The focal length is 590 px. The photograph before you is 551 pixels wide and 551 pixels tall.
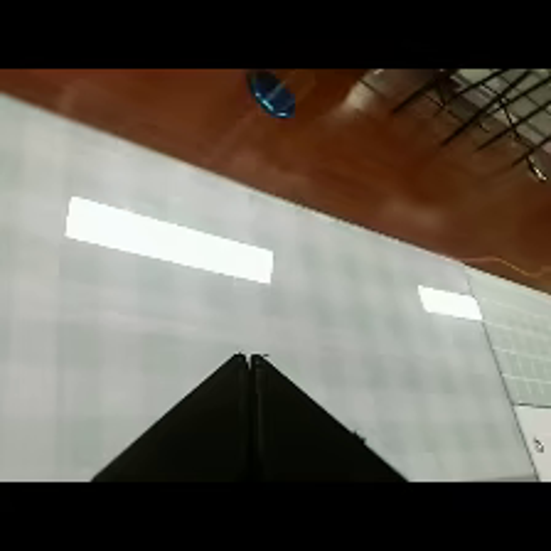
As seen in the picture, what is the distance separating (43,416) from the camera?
44.7 centimetres

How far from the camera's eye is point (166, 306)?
0.565 m

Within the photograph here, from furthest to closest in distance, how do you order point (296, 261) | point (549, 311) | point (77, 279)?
point (549, 311) > point (296, 261) > point (77, 279)

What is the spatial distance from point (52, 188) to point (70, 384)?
0.611 feet

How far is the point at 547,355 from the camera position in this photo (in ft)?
3.459

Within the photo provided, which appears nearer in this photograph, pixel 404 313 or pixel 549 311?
pixel 404 313

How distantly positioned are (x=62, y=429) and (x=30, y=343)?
0.072 metres

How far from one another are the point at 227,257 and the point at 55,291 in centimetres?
20.7

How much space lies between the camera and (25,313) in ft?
1.552

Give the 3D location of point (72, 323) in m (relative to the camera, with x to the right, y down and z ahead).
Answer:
(-0.154, 0.032, 0.495)

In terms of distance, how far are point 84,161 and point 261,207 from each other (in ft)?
0.754

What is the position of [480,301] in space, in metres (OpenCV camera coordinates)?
(0.375, 0.027, 0.989)

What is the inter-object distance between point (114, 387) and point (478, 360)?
0.603m

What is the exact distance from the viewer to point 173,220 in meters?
0.622

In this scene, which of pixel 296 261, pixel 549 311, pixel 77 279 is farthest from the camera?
pixel 549 311

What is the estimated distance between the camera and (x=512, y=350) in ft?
3.210

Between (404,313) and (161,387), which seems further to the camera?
(404,313)

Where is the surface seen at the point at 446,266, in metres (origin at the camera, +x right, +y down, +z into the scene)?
(0.310, -0.030, 0.968)

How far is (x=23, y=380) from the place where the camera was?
1.476ft

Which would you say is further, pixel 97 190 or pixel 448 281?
pixel 448 281

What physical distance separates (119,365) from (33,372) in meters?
0.074

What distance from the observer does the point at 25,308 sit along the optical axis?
1.558ft

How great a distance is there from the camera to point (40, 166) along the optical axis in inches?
21.35
